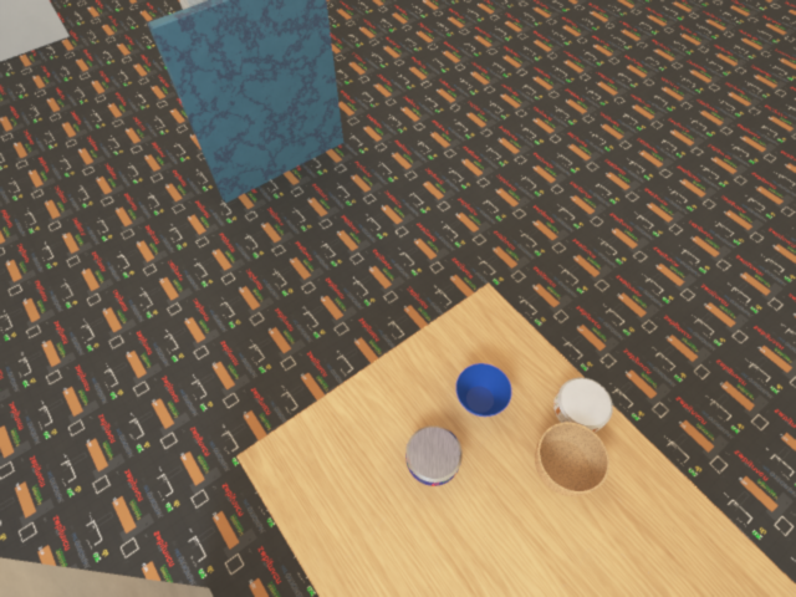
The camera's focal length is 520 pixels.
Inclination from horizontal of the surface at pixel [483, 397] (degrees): 0 degrees
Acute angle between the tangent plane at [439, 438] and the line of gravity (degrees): 90 degrees
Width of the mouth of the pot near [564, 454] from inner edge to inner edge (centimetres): 9.7 centimeters
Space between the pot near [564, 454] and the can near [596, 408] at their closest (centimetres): 0.7 centimeters
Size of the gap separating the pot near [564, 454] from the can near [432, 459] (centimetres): 10.8 centimeters
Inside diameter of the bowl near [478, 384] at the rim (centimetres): 8.5 centimeters
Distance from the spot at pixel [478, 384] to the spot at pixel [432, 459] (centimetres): 15.6 centimeters
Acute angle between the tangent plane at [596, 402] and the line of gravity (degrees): 90 degrees
